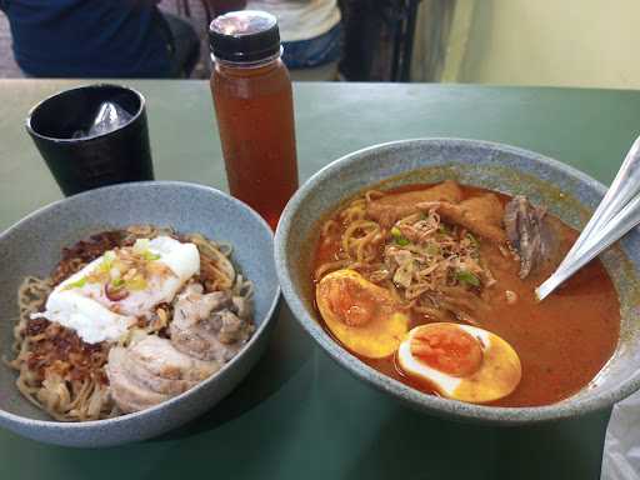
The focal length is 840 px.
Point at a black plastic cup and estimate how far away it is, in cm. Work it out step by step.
Position in the image: (95, 149)
Opposite edges: (26, 120), (150, 154)
Apparent span = √((150 − 26)² + (154 − 120)²) = 129 px
True span ≈ 8.3 cm
Distance = focal length × true span / apparent span = 840 × 8.3 / 129 = 54.0 cm
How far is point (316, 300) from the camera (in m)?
0.46
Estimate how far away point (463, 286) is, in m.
0.47
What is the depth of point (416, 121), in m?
0.71
